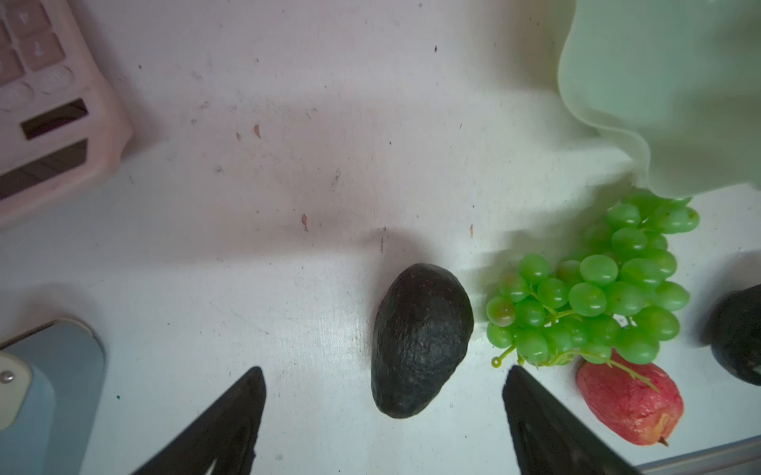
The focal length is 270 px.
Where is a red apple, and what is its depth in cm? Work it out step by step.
Position in the image: (630, 407)
Endpoints: (606, 426), (653, 364)
Span in the image = √((653 − 606)² + (426 − 364)²) = 78 px
True span ≈ 5.2 cm
Distance from the camera = focal length × true span ÷ span in the image = 270 × 5.2 ÷ 78 = 18.0 cm
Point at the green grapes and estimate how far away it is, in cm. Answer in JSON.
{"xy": [597, 295], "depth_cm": 15.5}
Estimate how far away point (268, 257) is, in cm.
18.4
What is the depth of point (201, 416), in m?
0.07
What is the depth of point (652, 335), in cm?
15.5
